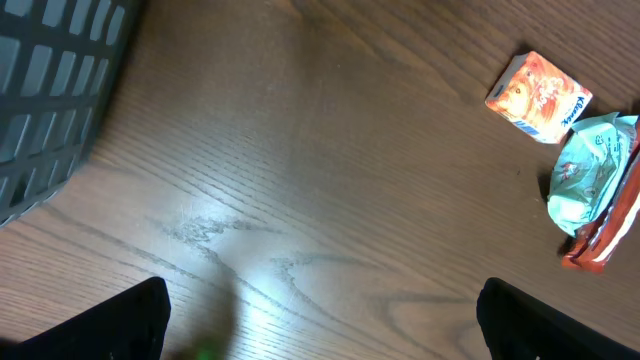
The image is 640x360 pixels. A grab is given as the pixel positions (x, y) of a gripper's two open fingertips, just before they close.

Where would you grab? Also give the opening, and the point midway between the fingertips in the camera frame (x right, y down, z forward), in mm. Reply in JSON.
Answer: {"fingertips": [[487, 129], [543, 48]], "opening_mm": 87, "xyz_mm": [180, -85, 301]}

